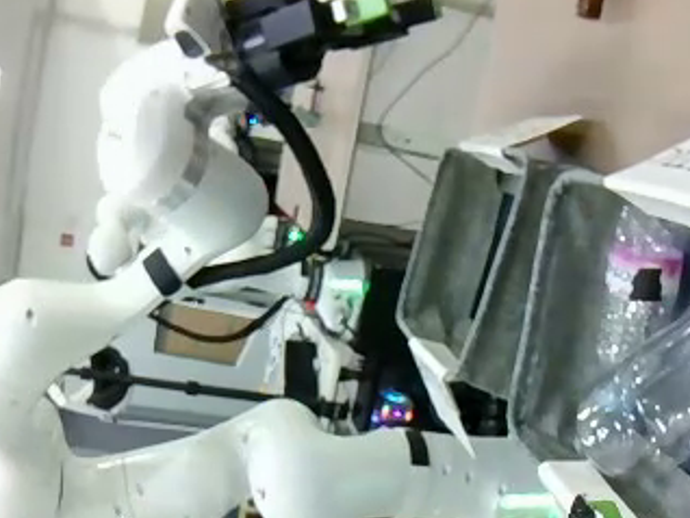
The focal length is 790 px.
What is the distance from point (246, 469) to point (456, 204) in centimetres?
39.5

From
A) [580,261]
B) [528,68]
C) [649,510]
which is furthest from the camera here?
[528,68]

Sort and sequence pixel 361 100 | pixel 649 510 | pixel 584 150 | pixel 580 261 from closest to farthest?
pixel 649 510 < pixel 580 261 < pixel 584 150 < pixel 361 100

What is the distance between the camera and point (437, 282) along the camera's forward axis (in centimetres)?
95.4

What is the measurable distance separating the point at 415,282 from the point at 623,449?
0.436 m

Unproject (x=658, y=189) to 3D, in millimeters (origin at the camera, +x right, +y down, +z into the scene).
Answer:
(190, -45, 457)

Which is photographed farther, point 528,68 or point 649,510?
point 528,68

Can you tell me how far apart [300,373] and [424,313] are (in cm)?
119.1

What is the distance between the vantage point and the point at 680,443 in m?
0.516

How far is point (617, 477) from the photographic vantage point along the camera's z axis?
53.4 centimetres

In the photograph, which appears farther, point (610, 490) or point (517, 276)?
point (517, 276)

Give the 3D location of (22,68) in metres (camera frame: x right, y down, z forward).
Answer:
(-2.086, -1.292, 4.804)

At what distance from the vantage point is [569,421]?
63.4cm

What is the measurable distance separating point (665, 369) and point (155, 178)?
1.531 ft

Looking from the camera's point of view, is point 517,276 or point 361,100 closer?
point 517,276

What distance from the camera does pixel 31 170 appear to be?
17.656 ft

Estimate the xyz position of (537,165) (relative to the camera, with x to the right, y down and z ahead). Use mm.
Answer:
(165, -82, 667)

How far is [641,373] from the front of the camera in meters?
0.566

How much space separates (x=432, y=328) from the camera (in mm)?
914

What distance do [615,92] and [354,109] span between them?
4.245 ft

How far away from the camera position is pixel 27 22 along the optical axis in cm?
471.2

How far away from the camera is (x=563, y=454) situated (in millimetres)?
607

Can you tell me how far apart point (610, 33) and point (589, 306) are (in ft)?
0.963
